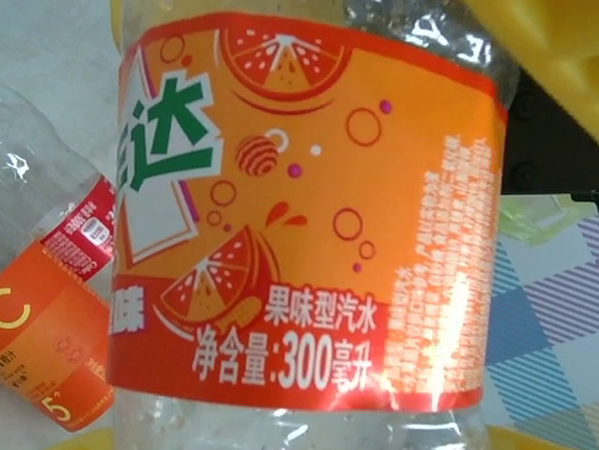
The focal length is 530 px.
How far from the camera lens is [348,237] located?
0.060 meters

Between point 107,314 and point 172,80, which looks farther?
point 107,314

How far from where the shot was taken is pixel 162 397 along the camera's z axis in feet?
0.200

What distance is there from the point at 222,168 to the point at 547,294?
68.1 cm

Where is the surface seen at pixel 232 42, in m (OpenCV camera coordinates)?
(-0.008, -0.021, 0.062)

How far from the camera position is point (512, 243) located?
0.659 metres

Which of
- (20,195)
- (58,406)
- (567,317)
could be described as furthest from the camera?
(567,317)

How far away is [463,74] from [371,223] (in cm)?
2.3

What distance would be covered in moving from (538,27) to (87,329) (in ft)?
0.727

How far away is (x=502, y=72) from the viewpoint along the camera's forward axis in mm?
71

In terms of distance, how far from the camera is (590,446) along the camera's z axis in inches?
26.14

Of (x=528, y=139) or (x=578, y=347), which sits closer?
(x=528, y=139)

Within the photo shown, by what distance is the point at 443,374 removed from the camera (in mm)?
66

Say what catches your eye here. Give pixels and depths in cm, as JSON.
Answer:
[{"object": "orange NFC-labelled bottle", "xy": [19, 339], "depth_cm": 21.4}]

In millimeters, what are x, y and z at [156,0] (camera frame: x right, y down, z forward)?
(-18, -29, 68)

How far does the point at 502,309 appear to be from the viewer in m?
0.679

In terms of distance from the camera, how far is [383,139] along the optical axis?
62 millimetres

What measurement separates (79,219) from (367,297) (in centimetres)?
23.2
